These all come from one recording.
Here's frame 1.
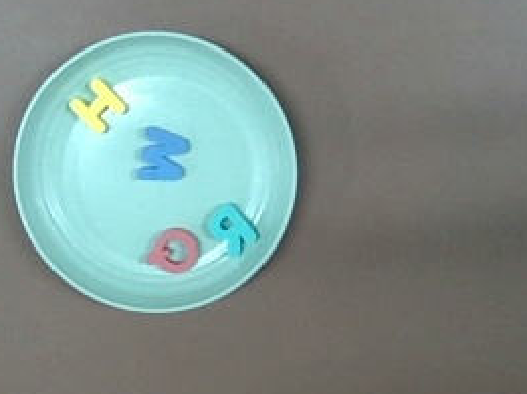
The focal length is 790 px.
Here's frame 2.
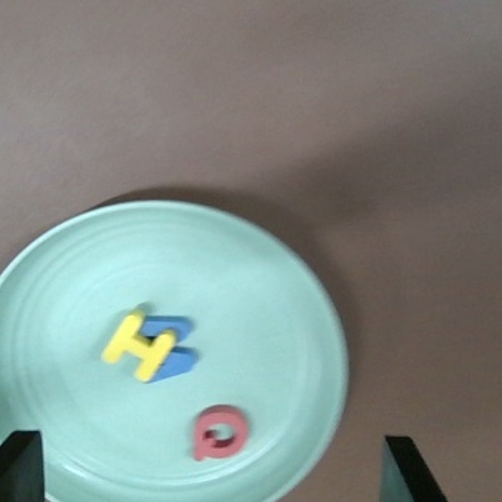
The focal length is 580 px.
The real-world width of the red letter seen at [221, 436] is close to 1.2 in.
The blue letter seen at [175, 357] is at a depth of 12.8 in.
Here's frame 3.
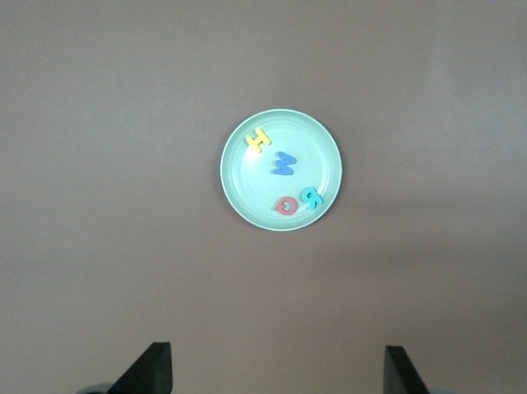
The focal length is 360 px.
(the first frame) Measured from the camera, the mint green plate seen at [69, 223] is 22.3 in away.
